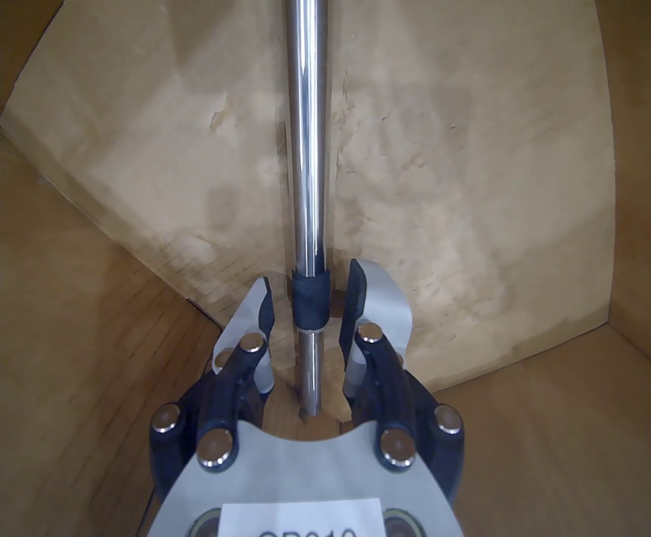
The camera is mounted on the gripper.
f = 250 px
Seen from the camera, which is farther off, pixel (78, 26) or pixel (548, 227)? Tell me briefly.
Pixel (548, 227), by depth.
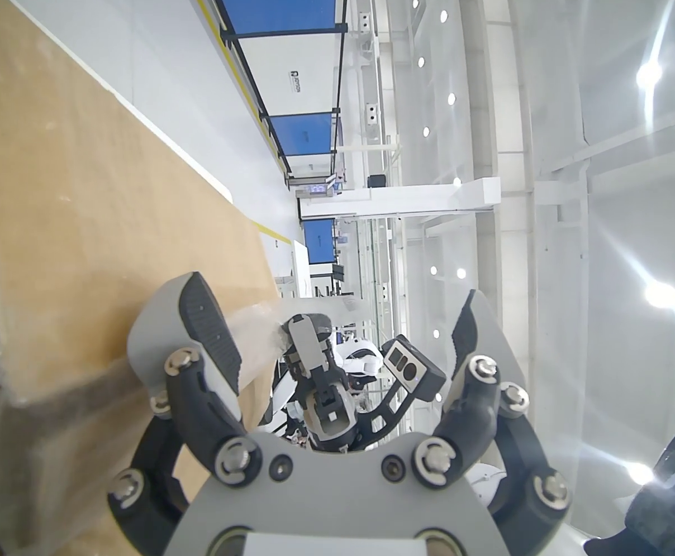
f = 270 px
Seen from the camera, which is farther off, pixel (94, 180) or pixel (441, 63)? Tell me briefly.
Pixel (441, 63), by depth.
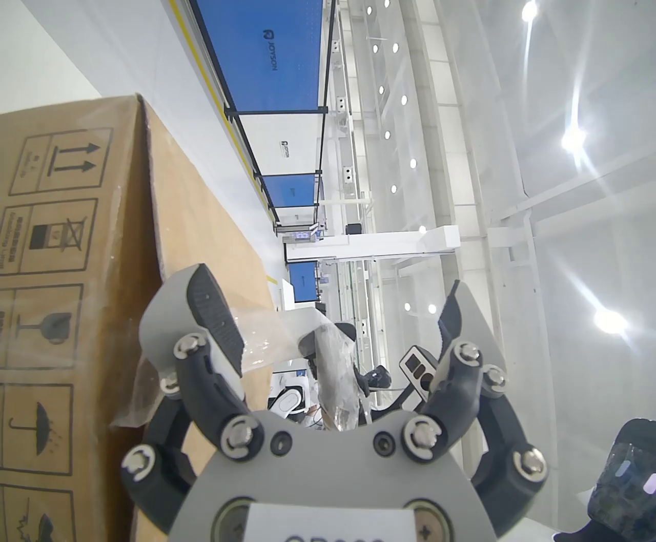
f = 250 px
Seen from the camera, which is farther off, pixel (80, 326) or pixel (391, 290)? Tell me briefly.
Pixel (391, 290), by depth.
